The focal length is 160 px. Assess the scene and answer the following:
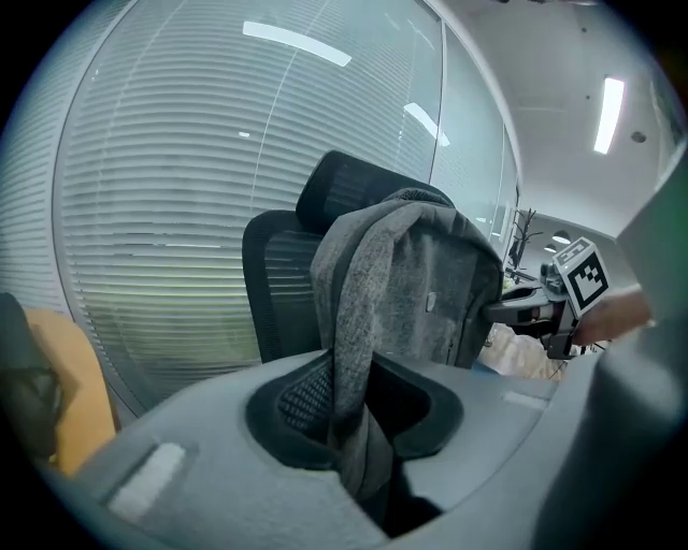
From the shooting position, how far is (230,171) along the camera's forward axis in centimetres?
25.6

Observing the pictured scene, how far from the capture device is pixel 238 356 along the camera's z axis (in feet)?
1.279

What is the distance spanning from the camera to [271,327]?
31.2cm

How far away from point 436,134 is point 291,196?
2.008 ft

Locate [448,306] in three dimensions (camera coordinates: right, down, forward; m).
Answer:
(0.120, 0.039, 0.166)

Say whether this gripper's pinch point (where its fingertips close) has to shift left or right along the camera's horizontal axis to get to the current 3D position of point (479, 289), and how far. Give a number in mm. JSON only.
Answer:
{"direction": "right", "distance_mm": 169}

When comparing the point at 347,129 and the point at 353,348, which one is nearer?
the point at 353,348

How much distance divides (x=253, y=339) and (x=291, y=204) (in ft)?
1.235

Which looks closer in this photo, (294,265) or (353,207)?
(353,207)

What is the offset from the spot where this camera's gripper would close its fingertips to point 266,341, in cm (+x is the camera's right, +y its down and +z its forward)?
(-17.2, 9.0, 19.7)

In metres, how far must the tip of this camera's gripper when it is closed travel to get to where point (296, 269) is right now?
0.251

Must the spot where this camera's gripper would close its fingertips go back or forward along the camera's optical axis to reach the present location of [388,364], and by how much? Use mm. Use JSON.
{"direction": "back", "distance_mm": 32}

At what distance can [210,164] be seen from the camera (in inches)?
9.04

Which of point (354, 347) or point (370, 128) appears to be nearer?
point (354, 347)

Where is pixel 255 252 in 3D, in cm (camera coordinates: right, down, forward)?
(-16.1, -3.6, 27.0)

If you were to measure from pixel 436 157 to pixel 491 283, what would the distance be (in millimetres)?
588

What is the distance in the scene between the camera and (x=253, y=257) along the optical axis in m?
0.268

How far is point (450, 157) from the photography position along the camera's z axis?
539mm

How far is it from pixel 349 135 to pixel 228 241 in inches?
15.38

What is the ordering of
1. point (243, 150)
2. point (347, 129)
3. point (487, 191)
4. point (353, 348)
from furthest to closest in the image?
point (487, 191) → point (347, 129) → point (243, 150) → point (353, 348)

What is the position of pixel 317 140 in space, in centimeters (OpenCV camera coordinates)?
(-6.3, -31.2, 31.5)

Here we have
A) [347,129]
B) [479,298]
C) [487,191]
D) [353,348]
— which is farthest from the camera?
[487,191]

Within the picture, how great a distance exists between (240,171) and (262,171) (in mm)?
47

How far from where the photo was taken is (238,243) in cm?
31.5

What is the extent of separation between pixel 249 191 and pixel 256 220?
0.311 feet

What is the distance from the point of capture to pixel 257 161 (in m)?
0.275

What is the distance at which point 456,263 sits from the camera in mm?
156
